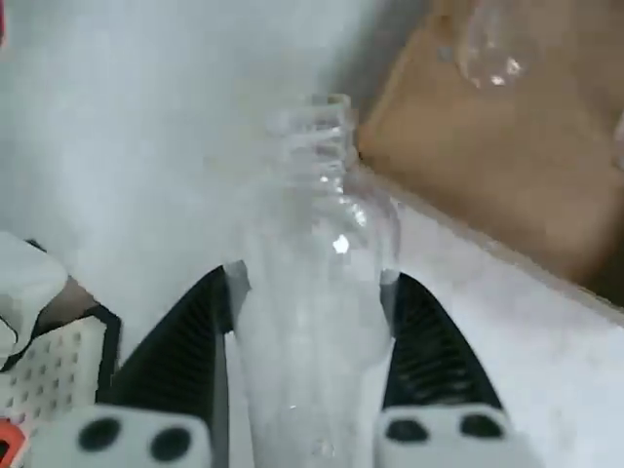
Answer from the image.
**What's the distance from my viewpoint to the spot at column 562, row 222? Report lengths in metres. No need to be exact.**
0.23 metres

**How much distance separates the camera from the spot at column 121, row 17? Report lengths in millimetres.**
255 millimetres

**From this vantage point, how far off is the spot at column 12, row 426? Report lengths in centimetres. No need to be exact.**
23 centimetres

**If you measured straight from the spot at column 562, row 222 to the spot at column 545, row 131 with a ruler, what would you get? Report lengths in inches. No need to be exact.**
2 inches

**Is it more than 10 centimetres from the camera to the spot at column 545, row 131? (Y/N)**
Y

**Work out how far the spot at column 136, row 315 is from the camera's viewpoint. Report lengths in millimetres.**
241 millimetres

